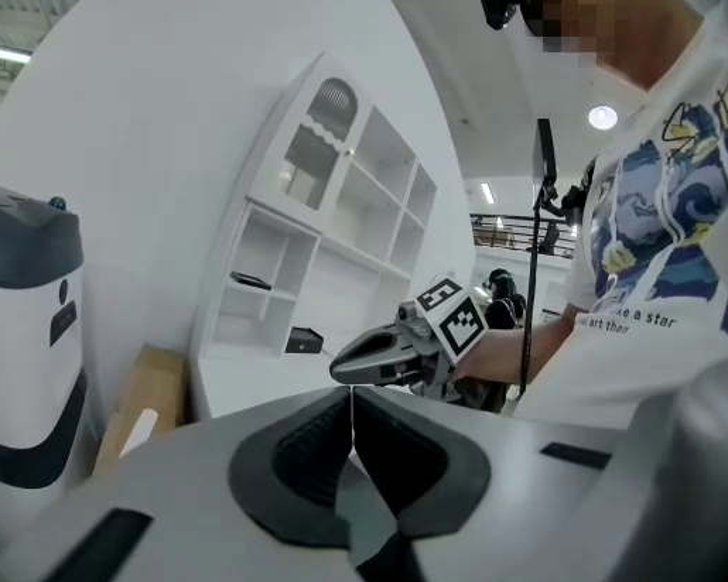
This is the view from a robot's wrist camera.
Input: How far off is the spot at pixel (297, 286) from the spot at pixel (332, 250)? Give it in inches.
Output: approximately 13.9 inches
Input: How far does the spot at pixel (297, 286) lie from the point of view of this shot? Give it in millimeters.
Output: approximately 739 millimeters
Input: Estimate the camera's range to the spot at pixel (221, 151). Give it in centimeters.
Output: approximately 57.8 centimeters
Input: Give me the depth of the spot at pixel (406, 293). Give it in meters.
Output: approximately 1.251 meters
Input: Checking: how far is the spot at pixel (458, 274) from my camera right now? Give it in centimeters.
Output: approximately 242.8 centimeters
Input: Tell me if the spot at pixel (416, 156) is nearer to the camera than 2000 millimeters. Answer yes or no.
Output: yes
